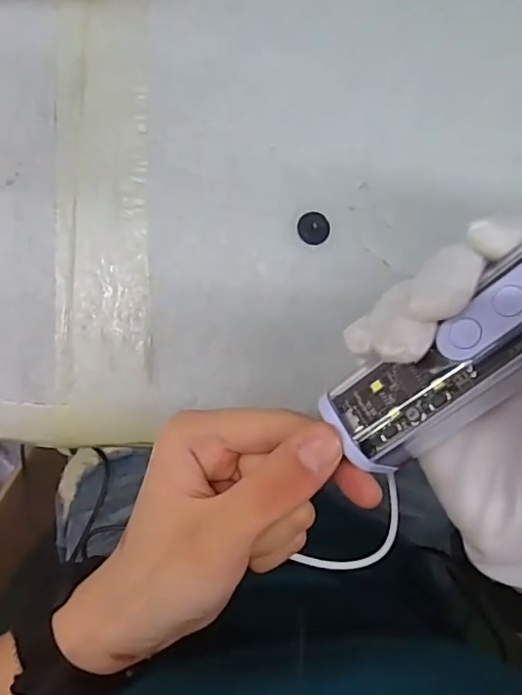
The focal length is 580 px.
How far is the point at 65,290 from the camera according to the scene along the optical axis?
260 millimetres

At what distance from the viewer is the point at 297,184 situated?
271 millimetres

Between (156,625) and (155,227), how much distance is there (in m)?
0.165

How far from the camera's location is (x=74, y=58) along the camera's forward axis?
26.0cm

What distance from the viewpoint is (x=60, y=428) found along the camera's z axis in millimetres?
262

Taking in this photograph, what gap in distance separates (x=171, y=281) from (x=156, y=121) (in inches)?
2.86

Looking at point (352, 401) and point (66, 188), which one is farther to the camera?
point (66, 188)

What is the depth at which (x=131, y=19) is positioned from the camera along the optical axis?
0.262 metres

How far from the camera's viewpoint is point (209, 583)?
0.606 feet

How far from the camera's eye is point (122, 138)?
0.262m

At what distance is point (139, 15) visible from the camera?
0.262m

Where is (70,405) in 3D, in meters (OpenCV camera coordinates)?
(-0.086, 0.027, 0.260)

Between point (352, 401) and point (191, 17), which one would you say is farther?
point (191, 17)

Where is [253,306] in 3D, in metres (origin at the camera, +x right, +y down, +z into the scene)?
(-0.003, -0.019, 0.270)

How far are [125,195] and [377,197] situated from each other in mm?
118

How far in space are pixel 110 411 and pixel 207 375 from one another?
4.7cm

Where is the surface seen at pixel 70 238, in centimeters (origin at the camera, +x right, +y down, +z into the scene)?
(-8.5, -4.9, 26.0)

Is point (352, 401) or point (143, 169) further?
point (143, 169)

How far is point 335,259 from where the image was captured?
0.273m

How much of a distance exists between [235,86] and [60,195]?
0.308ft

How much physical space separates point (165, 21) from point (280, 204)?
0.095m
